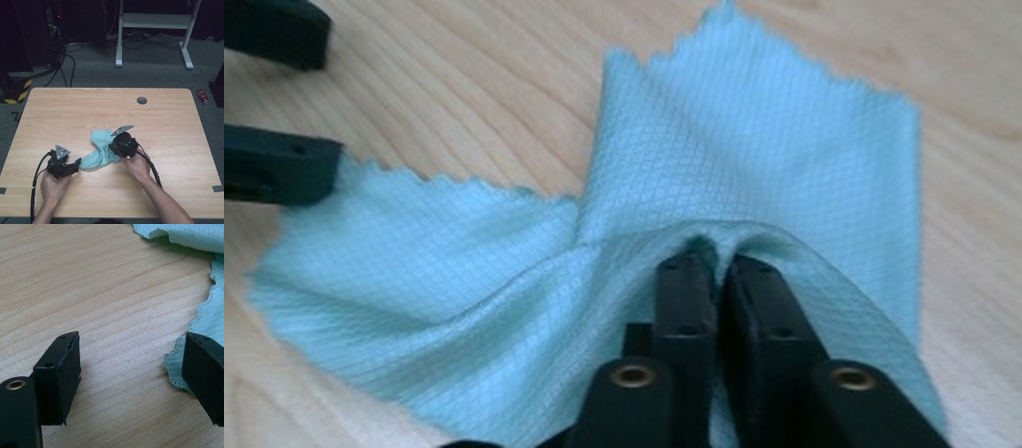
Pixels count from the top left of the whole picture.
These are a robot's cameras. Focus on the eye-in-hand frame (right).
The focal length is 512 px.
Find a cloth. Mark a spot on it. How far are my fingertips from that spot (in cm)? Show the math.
Where the fingertips would meet: pixel (711, 310), depth: about 11.2 cm
Cloth: pixel (762, 141), depth: about 16.7 cm
Ahead = object depth - fingertip depth = 16.7 - 11.2 = 5.5 cm
Right of the fingertips: about 2.1 cm
Down from the fingertips: about -5.2 cm
Distance = sqrt(ahead^2 + right^2 + down^2) = sqrt(5.5^2 + 2.1^2 + (-5.2)^2) = 7.9 cm
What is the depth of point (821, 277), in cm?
11.3
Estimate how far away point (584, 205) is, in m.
0.13
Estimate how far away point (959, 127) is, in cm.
16.7
